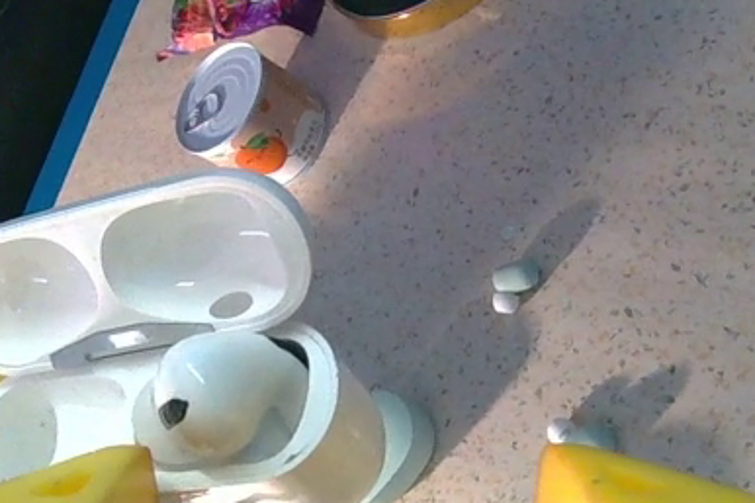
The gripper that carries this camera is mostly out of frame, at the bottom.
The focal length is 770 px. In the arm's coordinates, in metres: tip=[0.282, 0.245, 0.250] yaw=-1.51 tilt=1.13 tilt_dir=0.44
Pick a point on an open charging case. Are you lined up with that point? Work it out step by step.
Open charging case: at (341, 447)
Spot straight below the gripper: (344, 484)
Offset right in the image: about 0.000 m
Offset up in the image: about 0.004 m
Image right, in the arm's axes = (cos(yaw), sin(yaw)) = (cos(-1.51), sin(-1.51)) = (0.061, -0.998)
Image up, in the arm's axes = (-sin(yaw), cos(yaw)) = (0.998, 0.061)
Move = offset right * image right + offset up * image up = 0.000 * (0.061, -0.998) + 0.004 * (0.998, 0.061) = (0.004, 0.000) m
New position = tip + move = (0.282, 0.245) + (0.004, 0.000) = (0.286, 0.245) m
Distance to move = sqrt(0.004^2 + 0.000^2) = 0.004 m
Lined up (within 0.02 m)? 0.004 < 0.02, so yes
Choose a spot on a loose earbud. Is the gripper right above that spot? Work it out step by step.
Loose earbud: at (511, 286)
Spot straight below the gripper: (344, 484)
Offset right in the image: about -0.078 m (measured parallel to the ground, though from here the point appears right of the landing spot)
Offset up in the image: about 0.125 m
Image right, in the arm's axes = (cos(yaw), sin(yaw)) = (cos(-1.51), sin(-1.51)) = (0.061, -0.998)
Image up, in the arm's axes = (-sin(yaw), cos(yaw)) = (0.998, 0.061)
Move = offset right * image right + offset up * image up = -0.078 * (0.061, -0.998) + 0.125 * (0.998, 0.061) = (0.120, 0.085) m
New position = tip + move = (0.282, 0.245) + (0.120, 0.085) = (0.402, 0.330) m
Distance to move = sqrt(0.120^2 + 0.085^2) = 0.147 m
Lined up (within 0.02 m)? 0.147 >= 0.02, so no
